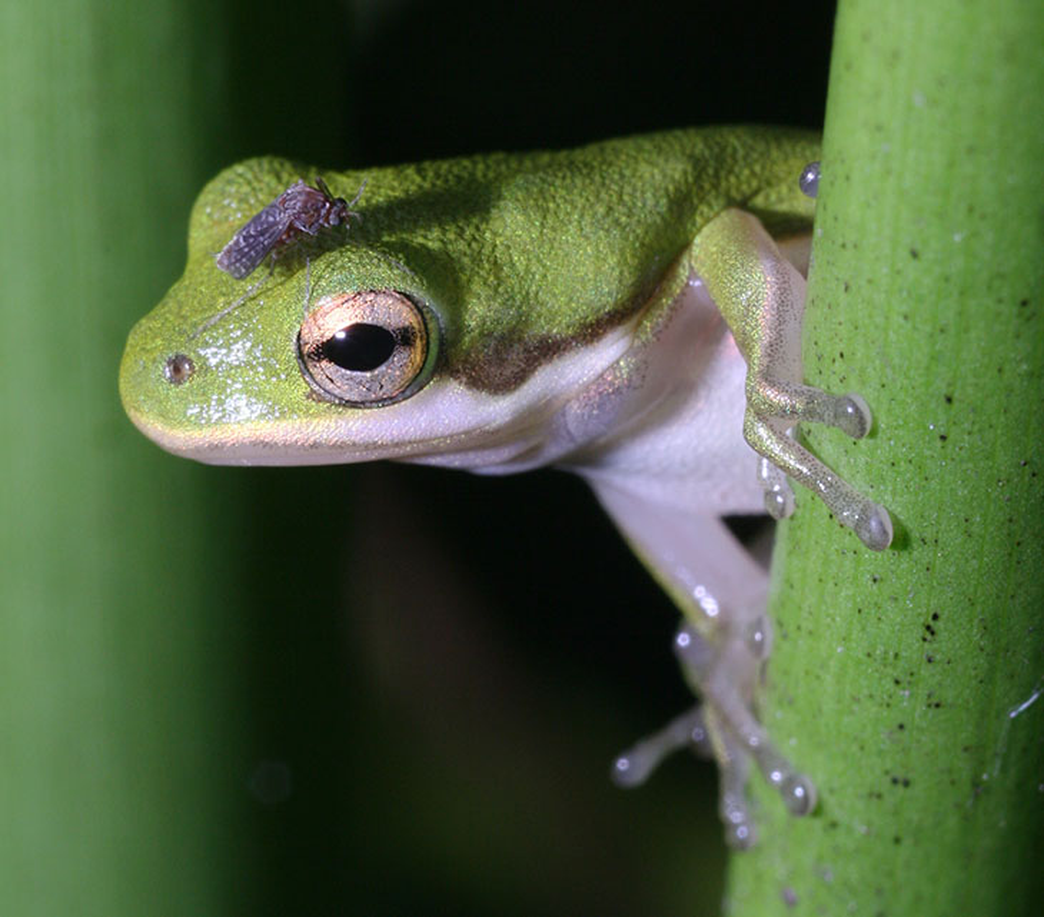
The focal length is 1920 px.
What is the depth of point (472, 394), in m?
0.060
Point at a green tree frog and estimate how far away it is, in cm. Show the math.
Location: (538, 368)
Edges: (189, 236), (887, 517)
Size in pixels = sqrt((887 - 189)^2 + (517 - 236)^2) = 752 px
Physical size ≈ 2.4 cm
Distance from the camera = focal length * physical size / size in pixels = 1920 * 2.4 / 752 = 6.1 cm
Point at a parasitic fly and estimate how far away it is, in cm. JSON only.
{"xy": [285, 225], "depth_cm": 5.7}
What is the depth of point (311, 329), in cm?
5.6
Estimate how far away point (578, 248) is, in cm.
6.0
